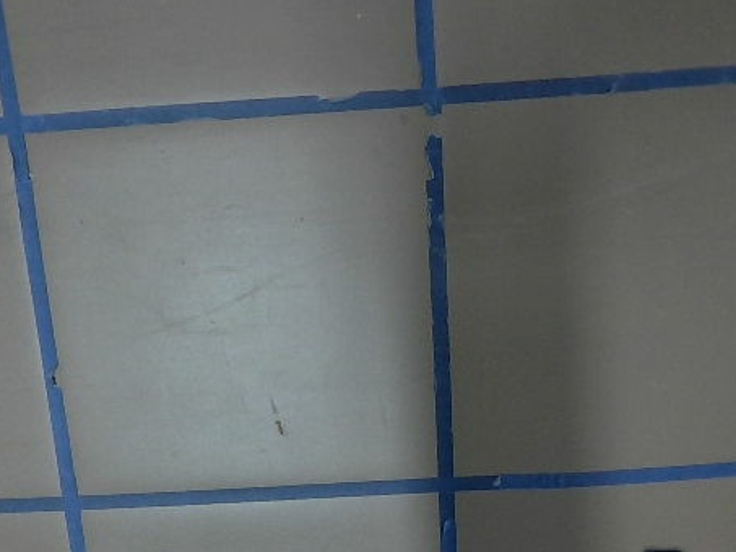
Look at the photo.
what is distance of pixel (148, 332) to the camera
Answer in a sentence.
The distance between the lens and pixel (148, 332) is 455 mm.
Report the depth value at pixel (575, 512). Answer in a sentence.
From the lens, pixel (575, 512) is about 479 mm away.
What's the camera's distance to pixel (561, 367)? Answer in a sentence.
The image puts pixel (561, 367) at a depth of 461 mm.
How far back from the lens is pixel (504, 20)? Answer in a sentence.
Measured from the camera, pixel (504, 20) is 422 mm away.
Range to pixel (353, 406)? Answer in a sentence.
Along the camera's viewing axis, pixel (353, 406) is 465 mm out.
